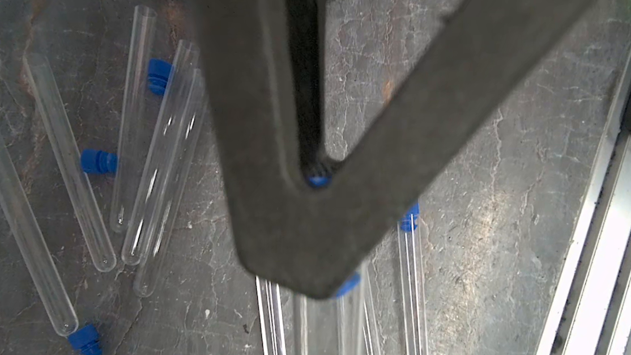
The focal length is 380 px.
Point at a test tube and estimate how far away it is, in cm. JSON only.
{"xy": [44, 87], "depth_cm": 26.5}
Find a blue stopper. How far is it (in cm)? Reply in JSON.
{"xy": [86, 337], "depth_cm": 24.2}
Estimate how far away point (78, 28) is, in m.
0.277
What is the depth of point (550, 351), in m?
0.264
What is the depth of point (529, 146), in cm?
28.0
